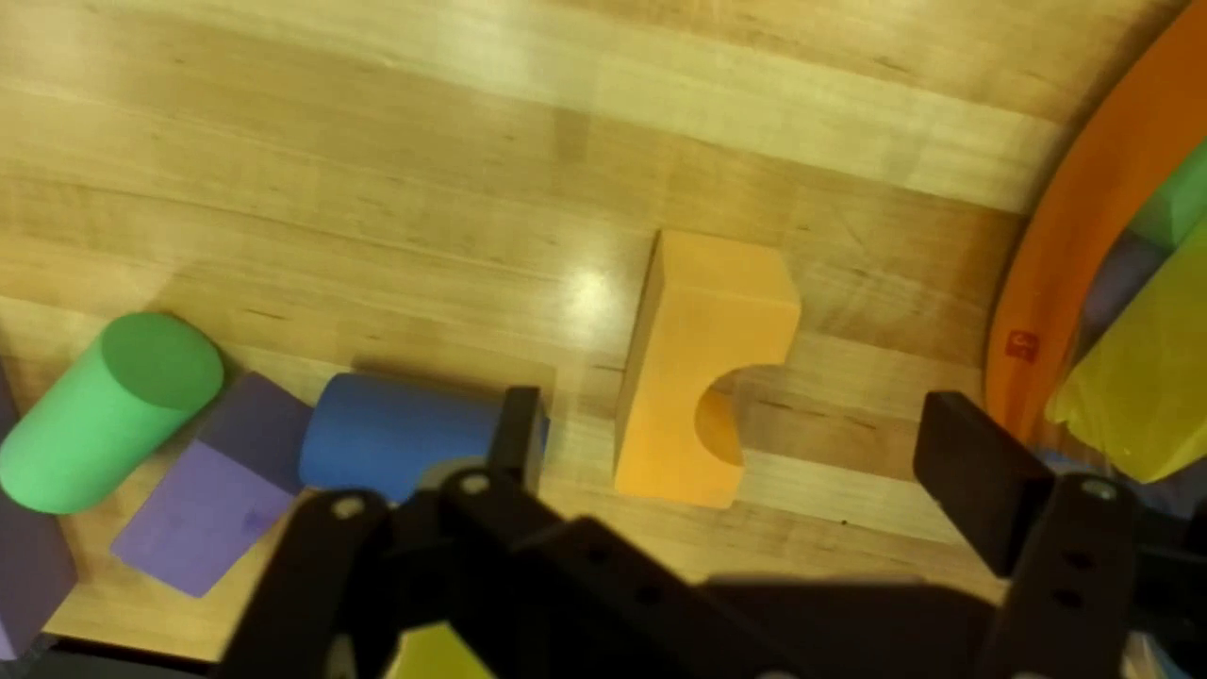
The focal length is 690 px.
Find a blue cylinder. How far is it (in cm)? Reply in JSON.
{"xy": [401, 434], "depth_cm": 21.6}
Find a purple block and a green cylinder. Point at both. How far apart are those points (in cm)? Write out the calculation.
Purple block: pixel (203, 519), depth ≈ 23.3 cm
Green cylinder: pixel (109, 410), depth ≈ 21.0 cm
Offset across the image ≈ 4.2 cm
Depth offset = 23.3 - 21.0 = 2.3 cm
Straight-line distance = √(offset across the image² + depth offset²) = √(4.2² + 2.3²) = 4.8 cm
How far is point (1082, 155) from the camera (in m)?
0.176
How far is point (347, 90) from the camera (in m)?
0.196
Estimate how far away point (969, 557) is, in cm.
27.7
